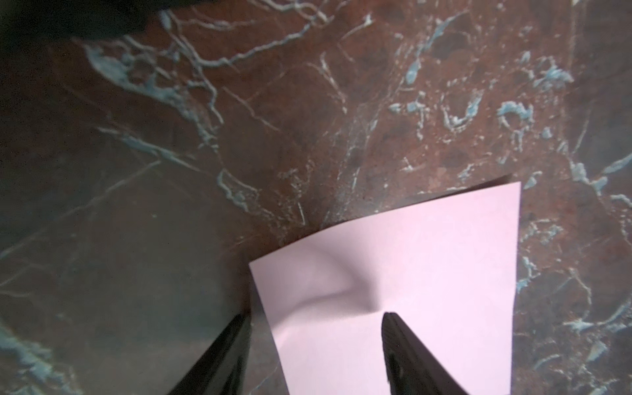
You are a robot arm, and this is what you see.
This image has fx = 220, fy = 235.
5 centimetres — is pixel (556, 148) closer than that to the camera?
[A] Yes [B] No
B
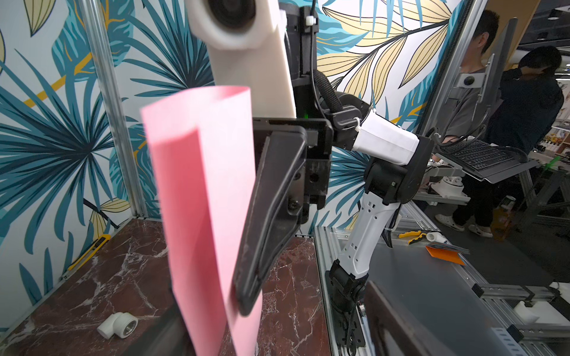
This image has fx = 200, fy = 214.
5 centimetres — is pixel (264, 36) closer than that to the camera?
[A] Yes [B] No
B
